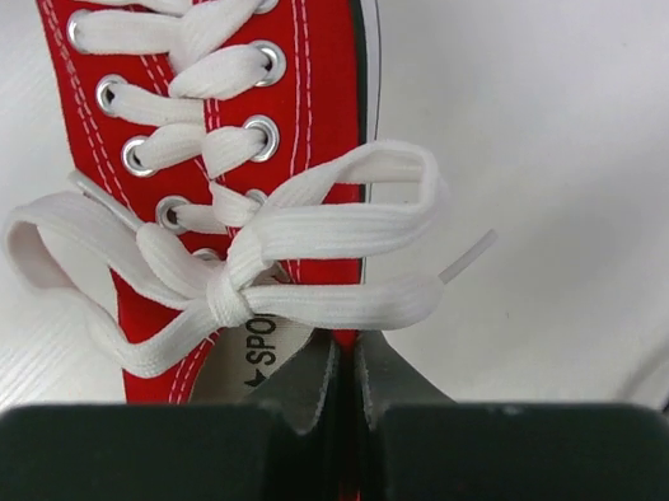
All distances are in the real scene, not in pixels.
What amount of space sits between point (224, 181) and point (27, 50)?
0.785 feet

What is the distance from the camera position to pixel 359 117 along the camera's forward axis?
116 millimetres

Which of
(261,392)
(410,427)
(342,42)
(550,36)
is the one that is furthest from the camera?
(550,36)

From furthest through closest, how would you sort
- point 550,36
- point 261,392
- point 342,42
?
point 550,36 > point 342,42 > point 261,392

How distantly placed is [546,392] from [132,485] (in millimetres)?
281

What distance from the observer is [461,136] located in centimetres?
25.9

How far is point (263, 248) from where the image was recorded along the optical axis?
10.3cm

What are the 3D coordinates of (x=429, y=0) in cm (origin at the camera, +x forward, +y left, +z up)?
(25.2, -4.9, 12.9)

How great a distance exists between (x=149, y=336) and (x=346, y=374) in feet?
0.202

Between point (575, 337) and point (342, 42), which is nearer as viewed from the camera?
point (342, 42)

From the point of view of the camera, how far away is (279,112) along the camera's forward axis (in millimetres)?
113

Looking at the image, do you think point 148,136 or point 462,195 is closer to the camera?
point 148,136

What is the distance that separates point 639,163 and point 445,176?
0.100 meters

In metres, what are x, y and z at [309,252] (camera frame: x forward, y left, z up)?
(0.101, 0.005, 0.000)

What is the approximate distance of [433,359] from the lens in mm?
278

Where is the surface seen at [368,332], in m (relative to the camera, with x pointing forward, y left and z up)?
(0.118, -0.008, -0.019)

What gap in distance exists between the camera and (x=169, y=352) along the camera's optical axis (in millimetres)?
119

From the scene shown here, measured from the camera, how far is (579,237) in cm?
25.8

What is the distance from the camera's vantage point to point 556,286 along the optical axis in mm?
264

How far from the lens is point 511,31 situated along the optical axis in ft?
0.816

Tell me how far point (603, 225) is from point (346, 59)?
20.2 cm

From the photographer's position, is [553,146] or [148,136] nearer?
[148,136]

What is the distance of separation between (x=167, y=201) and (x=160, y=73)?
31 millimetres
